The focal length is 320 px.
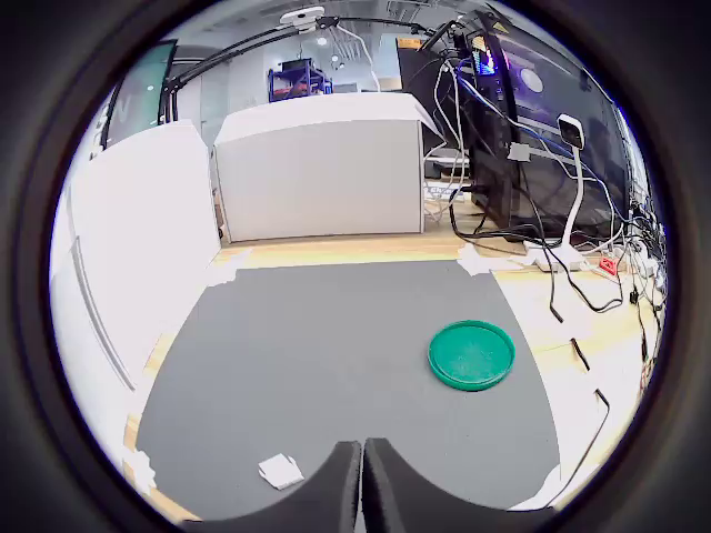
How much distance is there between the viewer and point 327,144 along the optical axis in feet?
1.399

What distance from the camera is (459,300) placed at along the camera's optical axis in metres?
0.340

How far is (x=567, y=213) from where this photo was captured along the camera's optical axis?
42.5 cm

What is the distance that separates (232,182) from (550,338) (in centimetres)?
51.1

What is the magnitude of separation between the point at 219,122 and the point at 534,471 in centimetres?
473.1

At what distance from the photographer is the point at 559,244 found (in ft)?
1.317

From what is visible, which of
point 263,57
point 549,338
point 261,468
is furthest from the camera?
point 263,57

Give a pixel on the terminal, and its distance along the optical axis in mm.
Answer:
[280,472], 166 mm

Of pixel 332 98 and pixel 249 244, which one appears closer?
pixel 332 98

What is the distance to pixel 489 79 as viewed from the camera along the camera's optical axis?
1.166 feet

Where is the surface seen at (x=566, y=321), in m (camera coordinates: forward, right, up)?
(0.278, 0.243, -0.054)

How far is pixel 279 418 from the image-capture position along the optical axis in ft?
0.732

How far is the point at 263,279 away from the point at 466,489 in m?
0.368

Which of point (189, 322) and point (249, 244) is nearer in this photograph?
point (189, 322)

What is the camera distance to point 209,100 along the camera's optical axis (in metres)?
3.129

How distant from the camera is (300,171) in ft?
1.487

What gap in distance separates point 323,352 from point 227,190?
34.2 centimetres

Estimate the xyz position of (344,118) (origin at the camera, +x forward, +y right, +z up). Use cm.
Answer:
(40.6, -2.0, 23.1)
